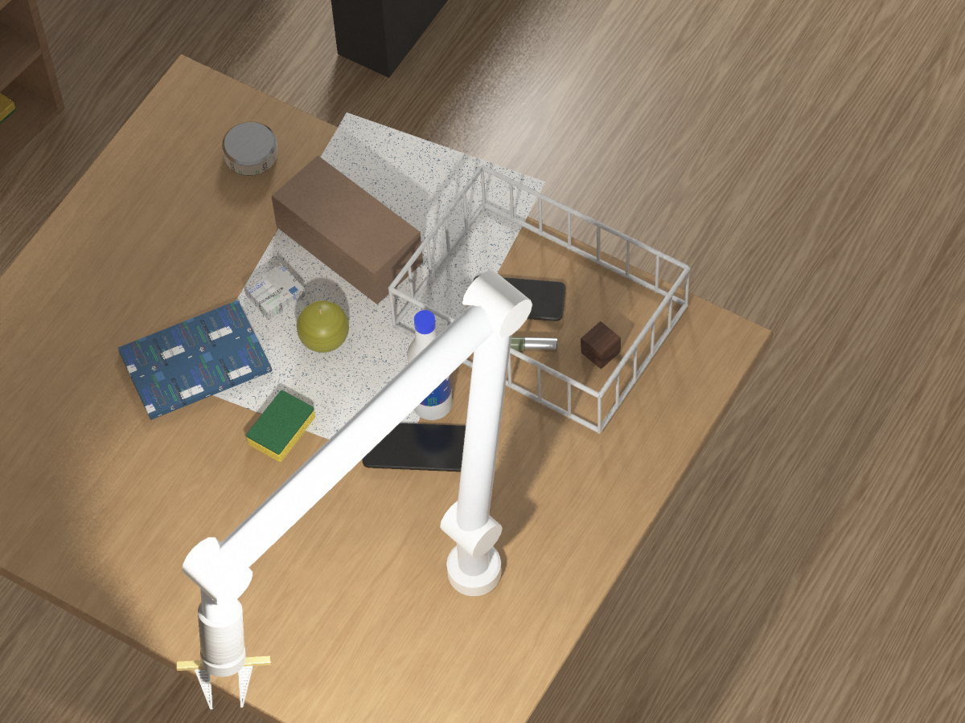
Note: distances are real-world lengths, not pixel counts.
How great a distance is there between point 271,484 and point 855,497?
4.045 feet

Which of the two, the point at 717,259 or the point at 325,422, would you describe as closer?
the point at 325,422

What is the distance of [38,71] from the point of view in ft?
16.93

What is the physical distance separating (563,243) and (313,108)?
3.907 ft

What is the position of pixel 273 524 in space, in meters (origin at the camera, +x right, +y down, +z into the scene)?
(-0.255, 0.199, 3.326)

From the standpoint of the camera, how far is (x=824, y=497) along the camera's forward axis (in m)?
4.76

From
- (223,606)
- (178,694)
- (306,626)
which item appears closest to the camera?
(223,606)

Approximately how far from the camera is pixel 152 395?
4052 mm

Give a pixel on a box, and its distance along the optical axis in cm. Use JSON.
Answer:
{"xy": [346, 228], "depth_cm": 410.7}

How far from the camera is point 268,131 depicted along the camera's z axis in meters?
4.27

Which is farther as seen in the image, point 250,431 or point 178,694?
point 178,694

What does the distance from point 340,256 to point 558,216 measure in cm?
104.4

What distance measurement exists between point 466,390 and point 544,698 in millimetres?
505

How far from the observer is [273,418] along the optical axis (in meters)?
4.00

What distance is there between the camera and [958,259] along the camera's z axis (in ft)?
16.43

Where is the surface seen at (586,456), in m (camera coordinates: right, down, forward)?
(0.152, 0.139, 3.987)

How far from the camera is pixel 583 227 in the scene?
5.07 m

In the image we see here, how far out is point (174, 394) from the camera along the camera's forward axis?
4051mm
